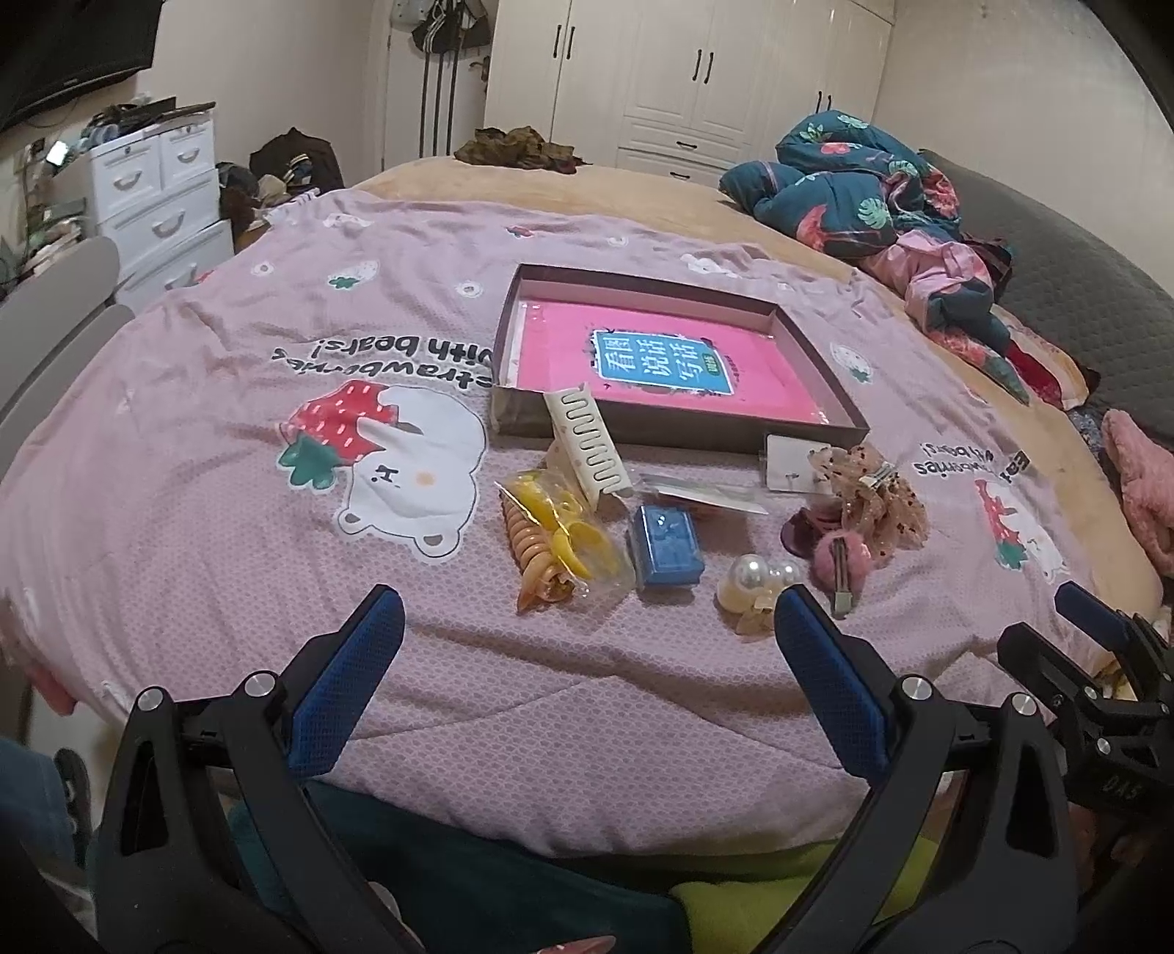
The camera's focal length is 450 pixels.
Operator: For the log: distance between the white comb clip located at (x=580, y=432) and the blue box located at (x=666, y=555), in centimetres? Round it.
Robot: 8 centimetres
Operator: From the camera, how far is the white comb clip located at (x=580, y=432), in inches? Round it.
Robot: 10 inches
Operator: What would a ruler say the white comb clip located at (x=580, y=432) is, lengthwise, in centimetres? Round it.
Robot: 7 centimetres
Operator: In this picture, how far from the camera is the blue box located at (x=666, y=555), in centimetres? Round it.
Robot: 22 centimetres
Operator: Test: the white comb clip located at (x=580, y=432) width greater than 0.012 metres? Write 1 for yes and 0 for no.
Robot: 1
